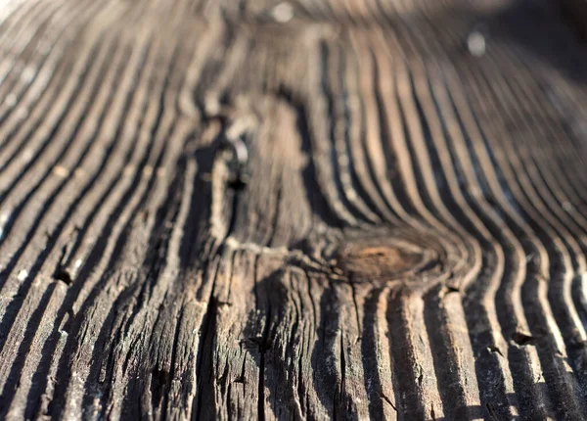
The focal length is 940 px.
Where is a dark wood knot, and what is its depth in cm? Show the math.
Location: (391, 258)
Edge pixels: (335, 257), (445, 260)
Span in pixels = √((445 - 335)² + (260 - 257)²) = 110 px
Real span ≈ 2.5 cm
Depth = focal length · real span / span in pixels = 940 · 2.5 / 110 = 21.4 cm
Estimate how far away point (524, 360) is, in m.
0.189
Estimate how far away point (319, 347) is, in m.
0.190
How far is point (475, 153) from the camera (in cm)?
25.4
